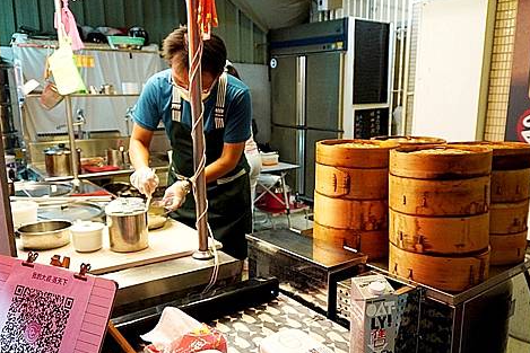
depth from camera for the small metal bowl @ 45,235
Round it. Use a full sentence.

The distance between the lens and the small metal bowl @ 45,235 is 85in.

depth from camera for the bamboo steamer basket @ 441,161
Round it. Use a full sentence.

The distance between the lens and the bamboo steamer basket @ 441,161 is 74in.

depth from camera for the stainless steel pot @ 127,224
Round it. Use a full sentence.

The distance between the lens and the stainless steel pot @ 127,224 is 84in.

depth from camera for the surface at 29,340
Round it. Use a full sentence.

The distance between the lens and the surface at 29,340 is 58in.

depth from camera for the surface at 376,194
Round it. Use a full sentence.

The distance between the lens and the surface at 376,194 is 85in.

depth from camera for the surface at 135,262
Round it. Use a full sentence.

The distance between the lens and the surface at 135,262 is 83in.

